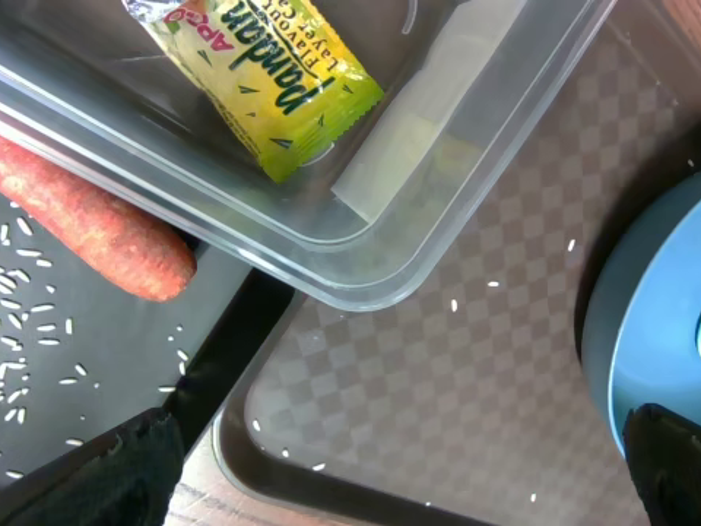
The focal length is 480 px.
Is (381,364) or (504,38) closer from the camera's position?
(504,38)

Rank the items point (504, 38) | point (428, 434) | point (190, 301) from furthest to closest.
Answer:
point (428, 434) > point (190, 301) > point (504, 38)

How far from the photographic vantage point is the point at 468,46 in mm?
163

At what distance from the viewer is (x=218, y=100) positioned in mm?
178

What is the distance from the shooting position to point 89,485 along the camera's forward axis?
0.076 metres

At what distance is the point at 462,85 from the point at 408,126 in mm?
27

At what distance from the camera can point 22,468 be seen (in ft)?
0.706

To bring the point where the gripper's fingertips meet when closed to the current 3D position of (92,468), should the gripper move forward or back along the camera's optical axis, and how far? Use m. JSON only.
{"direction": "back", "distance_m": 0.018}

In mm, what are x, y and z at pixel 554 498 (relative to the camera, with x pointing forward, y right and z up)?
(311, 140, -162)

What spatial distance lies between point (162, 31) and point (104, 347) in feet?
0.415

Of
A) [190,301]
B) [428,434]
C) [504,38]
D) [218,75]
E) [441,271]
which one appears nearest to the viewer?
[504,38]

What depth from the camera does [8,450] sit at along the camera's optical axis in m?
0.211

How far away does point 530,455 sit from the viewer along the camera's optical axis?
29.2 centimetres

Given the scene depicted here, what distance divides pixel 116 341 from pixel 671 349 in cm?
32.4

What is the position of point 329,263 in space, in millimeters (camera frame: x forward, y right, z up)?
(130, -5, 0)

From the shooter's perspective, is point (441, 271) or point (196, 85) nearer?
point (196, 85)

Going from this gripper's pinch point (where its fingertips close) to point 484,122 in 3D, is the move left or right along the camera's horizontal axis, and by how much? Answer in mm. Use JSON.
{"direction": "right", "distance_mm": 28}

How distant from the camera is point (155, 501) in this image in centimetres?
9.4

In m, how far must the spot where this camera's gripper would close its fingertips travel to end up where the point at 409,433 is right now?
0.180

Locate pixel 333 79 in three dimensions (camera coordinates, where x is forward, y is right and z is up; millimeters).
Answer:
(188, -6, 72)

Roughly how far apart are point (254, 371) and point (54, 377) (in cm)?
8.0

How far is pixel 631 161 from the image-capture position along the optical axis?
243 millimetres

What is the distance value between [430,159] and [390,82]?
0.073 m

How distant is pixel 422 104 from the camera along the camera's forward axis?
17.1 cm

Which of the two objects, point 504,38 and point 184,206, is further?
point 504,38

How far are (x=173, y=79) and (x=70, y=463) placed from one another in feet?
0.486

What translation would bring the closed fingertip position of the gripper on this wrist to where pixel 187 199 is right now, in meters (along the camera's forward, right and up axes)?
(0.017, -0.045, 0.048)
